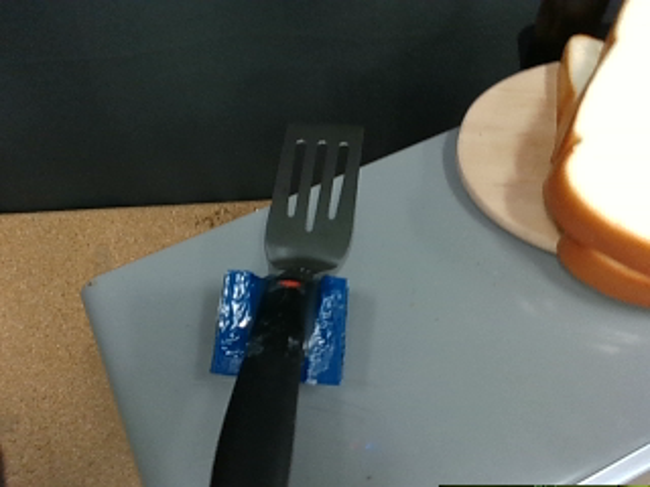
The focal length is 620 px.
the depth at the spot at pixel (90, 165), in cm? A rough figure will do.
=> Approx. 54 cm.
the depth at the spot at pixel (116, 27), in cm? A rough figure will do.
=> Approx. 42 cm.
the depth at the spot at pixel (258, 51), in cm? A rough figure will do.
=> Approx. 45 cm.
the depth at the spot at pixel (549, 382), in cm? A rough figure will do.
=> Approx. 27 cm.
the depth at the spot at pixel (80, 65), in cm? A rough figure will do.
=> Approx. 45 cm.
